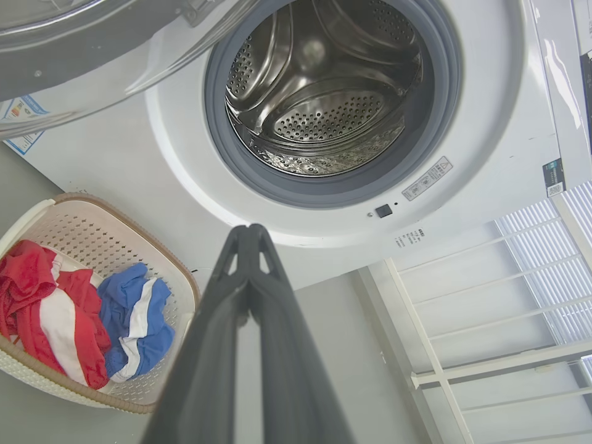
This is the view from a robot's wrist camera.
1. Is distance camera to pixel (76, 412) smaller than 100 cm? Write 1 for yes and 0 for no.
1
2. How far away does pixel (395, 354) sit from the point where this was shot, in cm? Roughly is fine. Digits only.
198
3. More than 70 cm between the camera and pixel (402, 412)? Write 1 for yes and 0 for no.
1
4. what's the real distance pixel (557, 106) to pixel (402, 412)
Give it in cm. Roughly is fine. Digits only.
172
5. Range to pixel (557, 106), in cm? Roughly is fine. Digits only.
42
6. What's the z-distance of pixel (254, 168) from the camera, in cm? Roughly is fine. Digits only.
50
